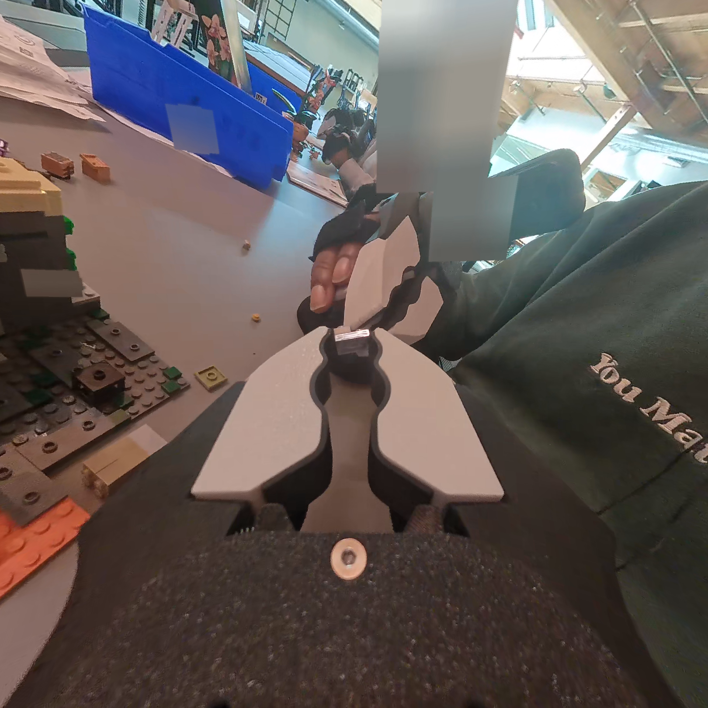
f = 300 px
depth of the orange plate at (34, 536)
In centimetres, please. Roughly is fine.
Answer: Maybe 12 cm.
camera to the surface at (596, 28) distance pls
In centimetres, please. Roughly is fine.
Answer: Roughly 363 cm.
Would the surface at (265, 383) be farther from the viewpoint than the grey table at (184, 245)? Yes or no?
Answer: No
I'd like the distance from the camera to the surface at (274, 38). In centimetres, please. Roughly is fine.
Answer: Roughly 441 cm.
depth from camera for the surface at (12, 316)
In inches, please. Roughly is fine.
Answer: 6 in from the camera.
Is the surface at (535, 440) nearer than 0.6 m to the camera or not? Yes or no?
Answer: Yes
